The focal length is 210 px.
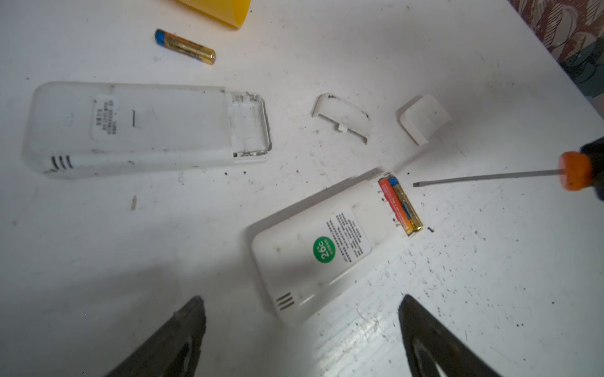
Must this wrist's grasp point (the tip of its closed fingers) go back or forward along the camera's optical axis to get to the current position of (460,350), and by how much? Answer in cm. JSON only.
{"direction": "back", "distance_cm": 3.0}

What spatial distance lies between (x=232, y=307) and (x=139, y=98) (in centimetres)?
13.2

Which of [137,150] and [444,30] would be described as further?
[444,30]

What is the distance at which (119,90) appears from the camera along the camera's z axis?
0.130m

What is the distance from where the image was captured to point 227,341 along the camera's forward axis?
0.389ft

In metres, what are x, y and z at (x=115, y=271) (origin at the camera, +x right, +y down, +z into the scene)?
(-0.099, 0.044, 0.114)

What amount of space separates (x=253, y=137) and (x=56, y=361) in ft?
0.481

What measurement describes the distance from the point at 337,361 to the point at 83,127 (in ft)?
0.641

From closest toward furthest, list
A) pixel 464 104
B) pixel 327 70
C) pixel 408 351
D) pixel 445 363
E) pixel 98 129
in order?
pixel 445 363 → pixel 408 351 → pixel 98 129 → pixel 327 70 → pixel 464 104

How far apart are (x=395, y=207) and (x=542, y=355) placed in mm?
172

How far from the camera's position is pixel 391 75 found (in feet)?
0.773

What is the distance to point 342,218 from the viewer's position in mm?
143

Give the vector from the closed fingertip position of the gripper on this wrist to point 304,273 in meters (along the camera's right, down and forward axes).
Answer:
(0.003, -0.002, 0.031)

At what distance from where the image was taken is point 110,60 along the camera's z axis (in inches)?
5.92

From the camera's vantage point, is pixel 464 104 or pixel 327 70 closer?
pixel 327 70

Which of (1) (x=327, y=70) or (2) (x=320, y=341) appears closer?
(2) (x=320, y=341)

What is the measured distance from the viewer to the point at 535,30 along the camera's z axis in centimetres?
45.1

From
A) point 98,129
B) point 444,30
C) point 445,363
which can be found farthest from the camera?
point 444,30

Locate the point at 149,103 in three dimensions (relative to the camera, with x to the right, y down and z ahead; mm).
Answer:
(-95, -47, 133)

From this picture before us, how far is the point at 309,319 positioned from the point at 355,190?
0.086 metres

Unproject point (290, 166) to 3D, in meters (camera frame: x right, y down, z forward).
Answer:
(-0.008, -0.013, 0.163)

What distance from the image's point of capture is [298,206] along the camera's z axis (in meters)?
0.155

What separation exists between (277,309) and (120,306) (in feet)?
0.266

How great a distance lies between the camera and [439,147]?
220 millimetres

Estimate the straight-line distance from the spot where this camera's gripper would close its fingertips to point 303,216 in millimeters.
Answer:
53

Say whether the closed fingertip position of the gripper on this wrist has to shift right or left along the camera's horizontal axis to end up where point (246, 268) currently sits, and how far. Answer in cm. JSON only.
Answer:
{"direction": "left", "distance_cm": 3.3}

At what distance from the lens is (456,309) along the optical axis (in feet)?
0.541
